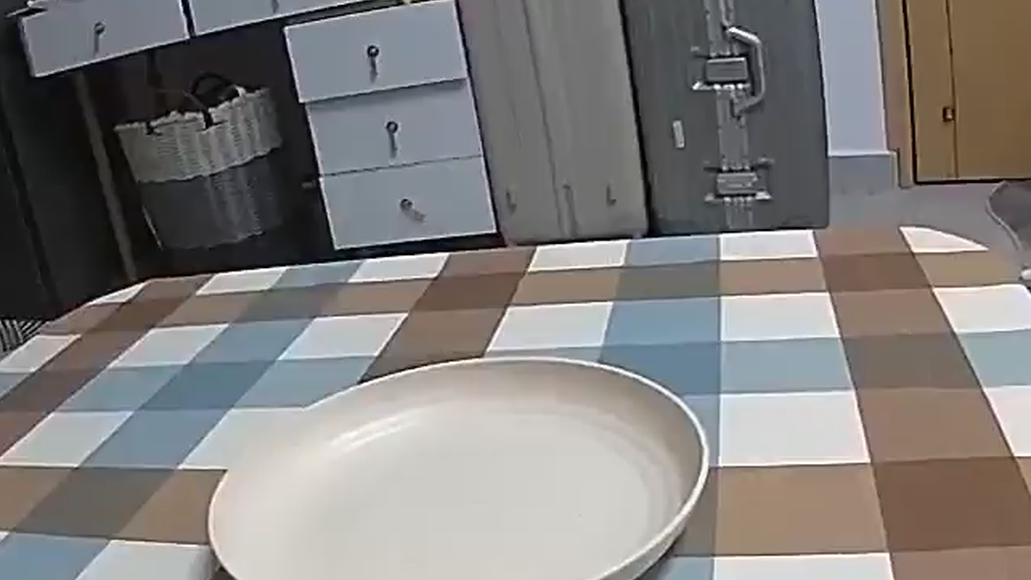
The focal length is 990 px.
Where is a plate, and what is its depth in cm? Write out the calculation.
Location: (461, 503)
Edges: (211, 540), (706, 465)
Span in the image = sqrt((706 - 211)^2 + (540 - 465)^2) = 501 px
Real span ≈ 19.5 cm
Depth = focal length * real span / span in the image = 990 * 19.5 / 501 = 38.5 cm
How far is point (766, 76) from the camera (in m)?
1.643
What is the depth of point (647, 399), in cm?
41.6
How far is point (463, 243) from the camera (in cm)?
203.6
